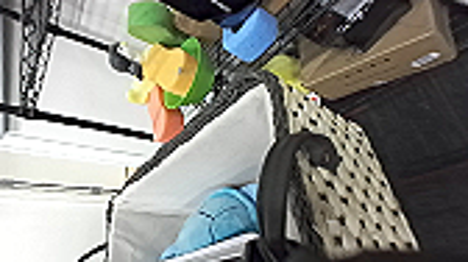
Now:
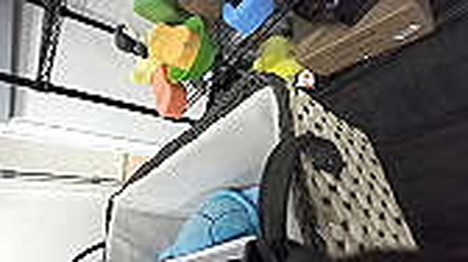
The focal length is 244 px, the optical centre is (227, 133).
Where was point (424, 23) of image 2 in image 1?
[445, 51]
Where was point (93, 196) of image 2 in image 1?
[95, 205]
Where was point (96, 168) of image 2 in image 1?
[96, 180]
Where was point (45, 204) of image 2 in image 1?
[44, 215]
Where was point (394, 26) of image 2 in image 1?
[411, 54]
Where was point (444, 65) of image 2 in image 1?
[464, 92]
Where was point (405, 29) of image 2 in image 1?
[423, 57]
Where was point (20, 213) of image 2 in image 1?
[18, 224]
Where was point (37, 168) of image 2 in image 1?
[36, 180]
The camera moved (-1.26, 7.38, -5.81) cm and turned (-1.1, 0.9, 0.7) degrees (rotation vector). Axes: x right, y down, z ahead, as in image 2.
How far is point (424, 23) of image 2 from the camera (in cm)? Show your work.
Same point in image 1: (445, 51)
Lens distortion: small
Corrected for the turn = (445, 51) rotated by (1.1, -0.9, -0.7) degrees = (439, 44)
Disparity in y = 44 - 23 = 21 px
Pixels from centre = 44 - 133 = -89 px
Depth = (focal length * move down - pixels from centre * move ahead) / disparity = (244 * 7.38 - (-89) * (-5.81)) / 21 = (1800.72 - 517.09) / 21 = 1283.63 / 21 = 61.1 cm
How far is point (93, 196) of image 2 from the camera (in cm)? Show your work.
Same point in image 1: (95, 205)
Lens distortion: small
Corrected for the turn = (95, 205) rotated by (1.1, -0.9, -0.7) degrees = (92, 202)
Disparity in y = 202 - 196 = 6 px, too small to triangulate
Depth ~ 293.4 cm
